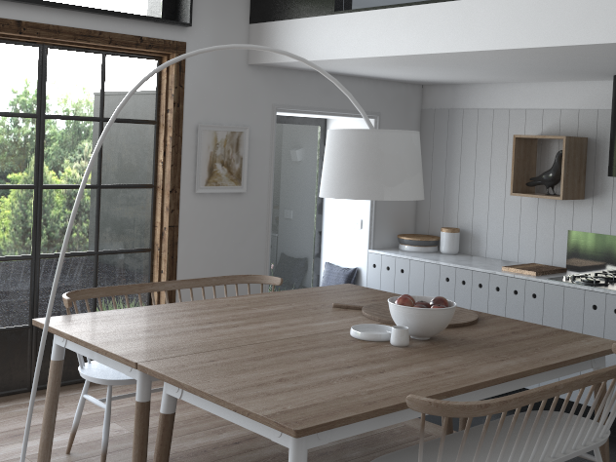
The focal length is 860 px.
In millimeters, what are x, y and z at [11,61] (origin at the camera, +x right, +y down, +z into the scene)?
(-1771, -1009, 5117)

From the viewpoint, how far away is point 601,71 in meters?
5.43

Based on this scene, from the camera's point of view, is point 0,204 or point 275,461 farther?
point 0,204

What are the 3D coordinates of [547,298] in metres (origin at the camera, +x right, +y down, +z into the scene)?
(1.63, 0.46, 5.86)

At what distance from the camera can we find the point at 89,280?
18.5 ft

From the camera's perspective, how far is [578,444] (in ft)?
11.5

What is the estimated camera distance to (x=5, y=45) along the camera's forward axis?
5081mm

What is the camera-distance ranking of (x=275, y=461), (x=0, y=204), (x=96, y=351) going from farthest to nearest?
(x=0, y=204) > (x=275, y=461) > (x=96, y=351)

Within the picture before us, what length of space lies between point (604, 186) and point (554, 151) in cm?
49

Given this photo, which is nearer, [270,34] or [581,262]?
[270,34]

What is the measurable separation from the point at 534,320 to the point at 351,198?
292 cm

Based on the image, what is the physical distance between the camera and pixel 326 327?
410 cm

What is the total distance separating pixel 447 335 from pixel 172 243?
2.43 metres

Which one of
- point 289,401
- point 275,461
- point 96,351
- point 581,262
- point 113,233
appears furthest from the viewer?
point 581,262

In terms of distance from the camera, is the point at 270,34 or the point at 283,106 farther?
the point at 283,106

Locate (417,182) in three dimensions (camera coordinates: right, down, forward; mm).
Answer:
(456, -201, 3563)

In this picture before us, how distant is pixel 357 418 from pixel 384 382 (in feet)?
1.33

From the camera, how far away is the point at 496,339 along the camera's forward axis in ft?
13.1

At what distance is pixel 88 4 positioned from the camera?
17.6 feet

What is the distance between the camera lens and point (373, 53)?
16.9 feet

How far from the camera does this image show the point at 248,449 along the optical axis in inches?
181

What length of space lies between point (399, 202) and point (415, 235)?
314 mm

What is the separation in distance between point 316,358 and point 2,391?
2648mm
